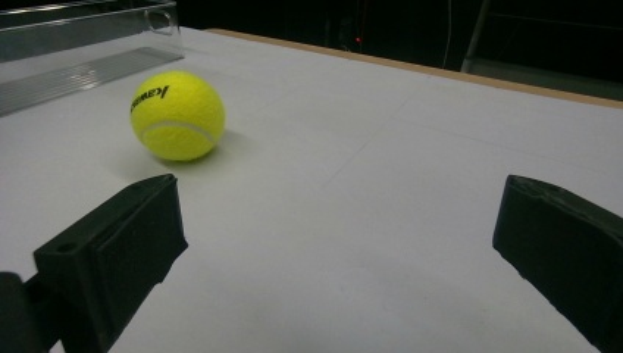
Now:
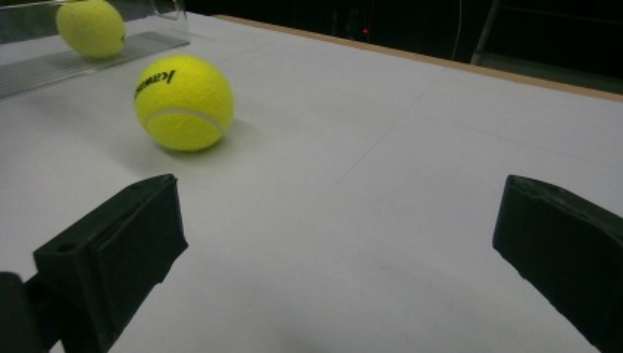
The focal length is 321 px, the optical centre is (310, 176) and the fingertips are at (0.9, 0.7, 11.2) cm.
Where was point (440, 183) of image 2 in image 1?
[422, 186]
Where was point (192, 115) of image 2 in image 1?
[185, 127]
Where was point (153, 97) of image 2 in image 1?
[148, 111]
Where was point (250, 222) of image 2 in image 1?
[241, 227]
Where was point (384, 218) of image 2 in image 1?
[369, 221]
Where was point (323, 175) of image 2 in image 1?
[310, 181]
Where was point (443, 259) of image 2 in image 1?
[430, 261]
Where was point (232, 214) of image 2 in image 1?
[224, 219]
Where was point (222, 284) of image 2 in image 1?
[216, 286]
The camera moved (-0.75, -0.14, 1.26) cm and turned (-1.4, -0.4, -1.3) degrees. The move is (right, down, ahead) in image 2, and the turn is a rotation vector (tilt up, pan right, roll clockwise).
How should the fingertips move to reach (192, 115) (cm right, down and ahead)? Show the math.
In image 1: (185, 127)
Lens distortion: small
Without the rotation = (185, 127) rotated by (1.4, 0.4, 1.3) degrees = (188, 116)
Parallax in x = 188 - 192 = -4 px, too small to triangulate
Estimated depth ≈ 20.3 cm
Right of the camera = (x - centre x) * depth / focal length = (192 - 310) * 20.3 / 321 = -7.5 cm
Down from the camera = (y - centre y) * depth / focal length = (115 - 176) * 20.3 / 321 = -3.9 cm
Offset = (right, down, depth) - fingertips = (-7.5, -3.9, 20.3) - (0.9, 0.7, 11.2) = (-8.4, -4.6, 9.1) cm
Is that point where the fingertips would close? no
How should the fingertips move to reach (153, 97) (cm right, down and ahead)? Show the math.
In image 1: (148, 111)
Lens distortion: small
Without the rotation = (148, 111) rotated by (1.4, 0.4, 1.3) degrees = (152, 99)
Parallax in y = 99 - 97 = 2 px, too small to triangulate
Estimated depth ≈ 19.8 cm
Right of the camera = (x - centre x) * depth / focal length = (153 - 310) * 19.8 / 321 = -9.7 cm
Down from the camera = (y - centre y) * depth / focal length = (97 - 176) * 19.8 / 321 = -4.9 cm
Offset = (right, down, depth) - fingertips = (-9.7, -4.9, 19.8) - (0.9, 0.7, 11.2) = (-10.6, -5.6, 8.6) cm
Is that point where the fingertips would close? no
